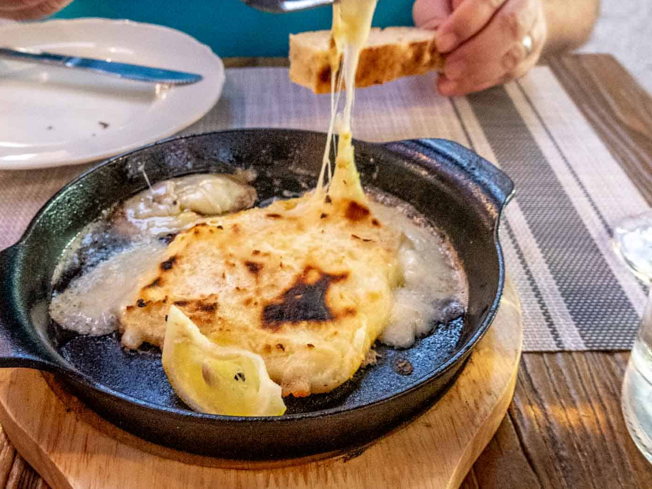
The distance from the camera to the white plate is 59.3 cm.
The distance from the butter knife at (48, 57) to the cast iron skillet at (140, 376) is 26.1 cm.
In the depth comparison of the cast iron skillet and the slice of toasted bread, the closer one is the cast iron skillet.
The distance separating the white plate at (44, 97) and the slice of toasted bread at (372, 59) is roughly 19.1 cm.
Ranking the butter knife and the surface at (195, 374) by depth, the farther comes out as the butter knife.
